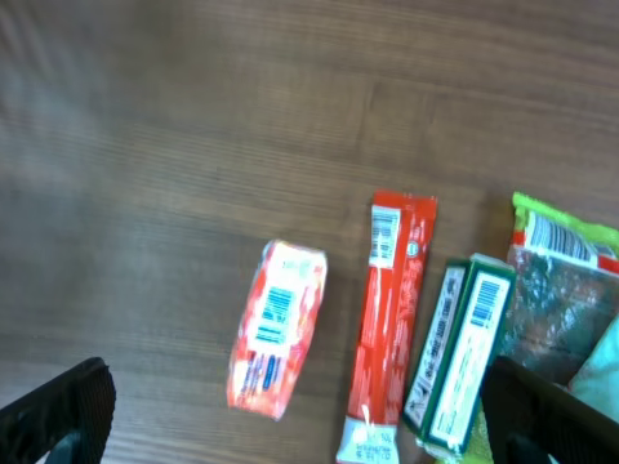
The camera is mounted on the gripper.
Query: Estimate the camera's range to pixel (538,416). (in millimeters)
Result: The depth is 74 mm.
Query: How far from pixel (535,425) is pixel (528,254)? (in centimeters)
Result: Approximately 16.5 cm.
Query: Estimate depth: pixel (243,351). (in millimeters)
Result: I'd estimate 177 mm.
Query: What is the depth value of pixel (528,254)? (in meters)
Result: Close to 0.221 m.
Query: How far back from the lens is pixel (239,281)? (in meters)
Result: Pixel (239,281) sits about 0.229 m away.
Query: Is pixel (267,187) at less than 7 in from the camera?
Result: No.
